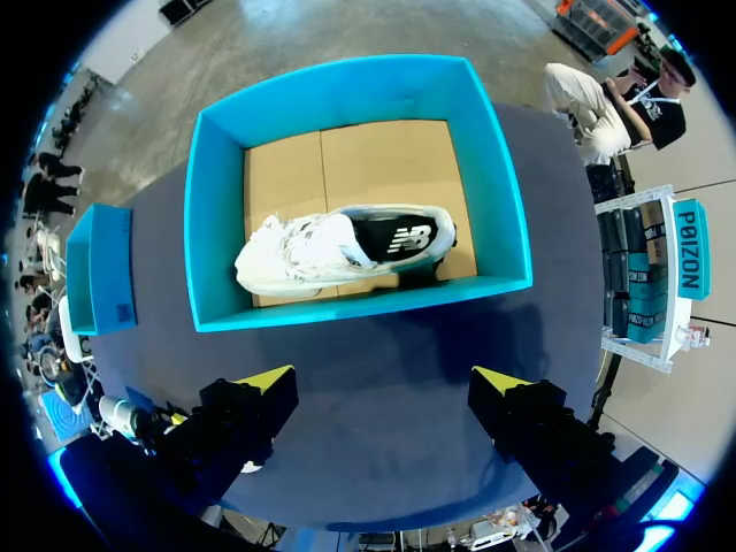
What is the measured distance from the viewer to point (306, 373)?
35.8 centimetres

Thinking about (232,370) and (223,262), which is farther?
(232,370)

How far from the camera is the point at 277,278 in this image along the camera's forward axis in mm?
271

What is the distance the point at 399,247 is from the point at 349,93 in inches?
9.18

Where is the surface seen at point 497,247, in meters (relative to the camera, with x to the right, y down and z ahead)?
(0.138, -0.043, 0.271)

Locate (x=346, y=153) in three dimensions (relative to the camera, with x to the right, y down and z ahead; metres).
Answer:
(-0.059, -0.203, 0.338)

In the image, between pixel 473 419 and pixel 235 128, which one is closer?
pixel 235 128

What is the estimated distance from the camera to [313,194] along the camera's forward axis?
34.2 centimetres

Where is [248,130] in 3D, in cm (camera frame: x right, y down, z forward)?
(-21.4, -24.1, 28.3)

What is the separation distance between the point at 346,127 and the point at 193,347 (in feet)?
1.63

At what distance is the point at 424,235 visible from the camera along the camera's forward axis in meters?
0.30

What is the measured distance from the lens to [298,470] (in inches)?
14.58

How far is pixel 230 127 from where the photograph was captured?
0.26m

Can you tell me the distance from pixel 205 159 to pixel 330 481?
24.14 inches

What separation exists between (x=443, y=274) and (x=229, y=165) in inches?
14.88

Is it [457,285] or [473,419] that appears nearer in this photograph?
[457,285]

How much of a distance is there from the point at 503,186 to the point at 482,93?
121mm

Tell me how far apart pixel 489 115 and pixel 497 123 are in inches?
0.53

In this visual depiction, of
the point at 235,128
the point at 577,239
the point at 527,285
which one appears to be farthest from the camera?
the point at 577,239

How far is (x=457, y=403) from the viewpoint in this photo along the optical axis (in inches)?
14.25

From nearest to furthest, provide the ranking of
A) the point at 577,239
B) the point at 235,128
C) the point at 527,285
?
1. the point at 527,285
2. the point at 235,128
3. the point at 577,239

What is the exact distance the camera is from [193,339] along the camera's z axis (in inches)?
14.00

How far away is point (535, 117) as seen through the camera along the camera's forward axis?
0.34 m
